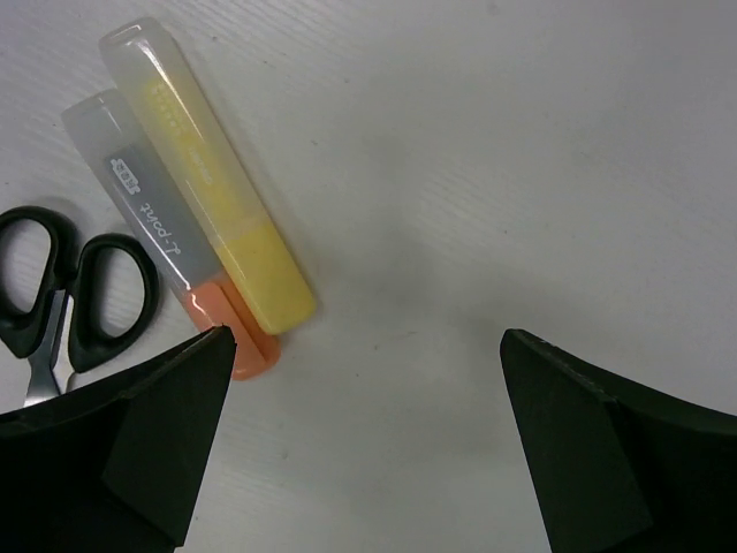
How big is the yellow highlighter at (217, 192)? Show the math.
Actual size ≈ 12.1 cm
Edge pixels: (124, 25), (292, 327)
Size in pixels = √((292 - 124)² + (327 - 25)²) = 346 px
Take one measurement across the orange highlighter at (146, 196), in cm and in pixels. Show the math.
Actual size ≈ 11.8 cm
Edge pixels: (85, 99), (258, 372)
Size in pixels = √((258 - 85)² + (372 - 99)²) = 323 px
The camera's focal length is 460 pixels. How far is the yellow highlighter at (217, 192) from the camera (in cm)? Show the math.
Distance = focal length · actual size / size in pixels = 460 · 12.1 / 346 = 16.1 cm
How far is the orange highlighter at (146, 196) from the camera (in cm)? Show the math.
Distance = focal length · actual size / size in pixels = 460 · 11.8 / 323 = 16.8 cm
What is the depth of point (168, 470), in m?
0.104
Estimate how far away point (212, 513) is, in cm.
21.8
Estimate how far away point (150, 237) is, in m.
0.166
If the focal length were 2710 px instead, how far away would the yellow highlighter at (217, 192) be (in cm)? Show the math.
Distance = focal length · actual size / size in pixels = 2710 · 12.1 / 346 = 94.8 cm
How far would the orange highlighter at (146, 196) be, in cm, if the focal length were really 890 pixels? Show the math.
Distance = focal length · actual size / size in pixels = 890 · 11.8 / 323 = 32.5 cm
